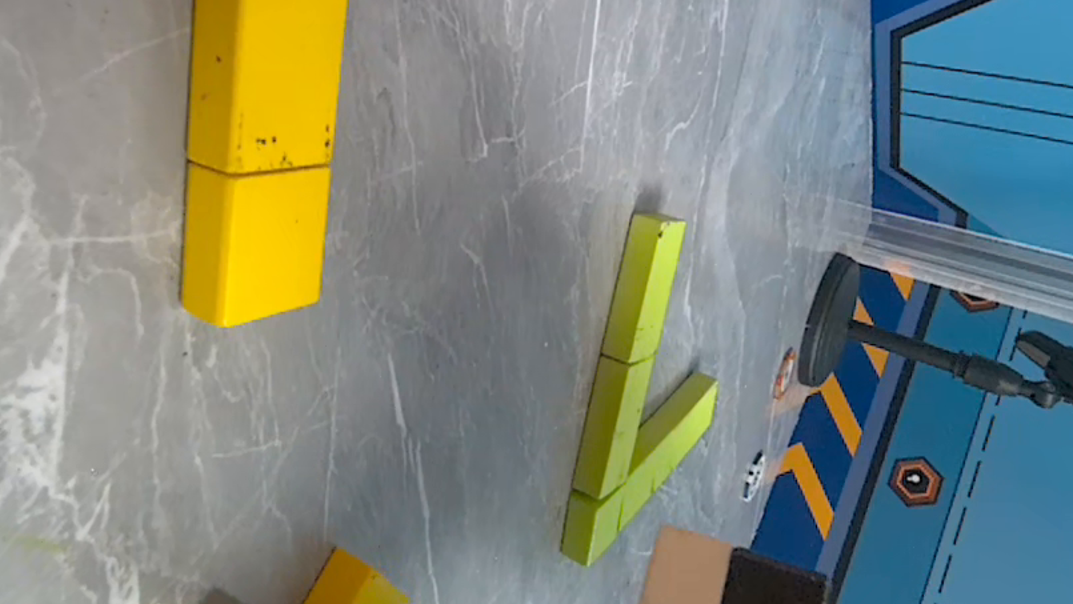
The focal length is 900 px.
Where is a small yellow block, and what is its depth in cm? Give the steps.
Position in the image: (255, 216)
Opposite edges: (251, 319), (258, 175)
Size in pixels = sqrt((258 - 251)**2 + (319 - 175)**2) = 144 px
True size ~ 2.9 cm
Depth = focal length * true size / size in pixels = 900 * 2.9 / 144 = 18.1 cm
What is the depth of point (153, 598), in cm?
21.0
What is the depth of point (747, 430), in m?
0.663
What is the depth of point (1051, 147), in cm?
72.1
